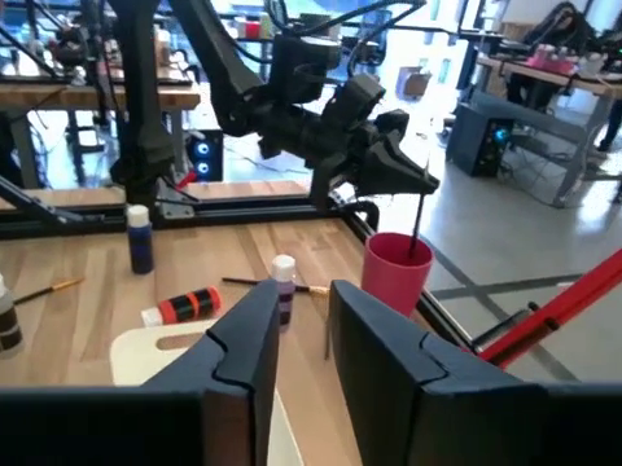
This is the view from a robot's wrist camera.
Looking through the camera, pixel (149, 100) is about 601mm away.
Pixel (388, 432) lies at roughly 76mm from the camera.
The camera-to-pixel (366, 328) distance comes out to 84mm.
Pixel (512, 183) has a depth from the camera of 3545mm.
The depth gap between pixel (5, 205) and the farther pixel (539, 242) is 1993mm.
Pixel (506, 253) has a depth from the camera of 2532mm.
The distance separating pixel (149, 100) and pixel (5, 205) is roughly 352mm.
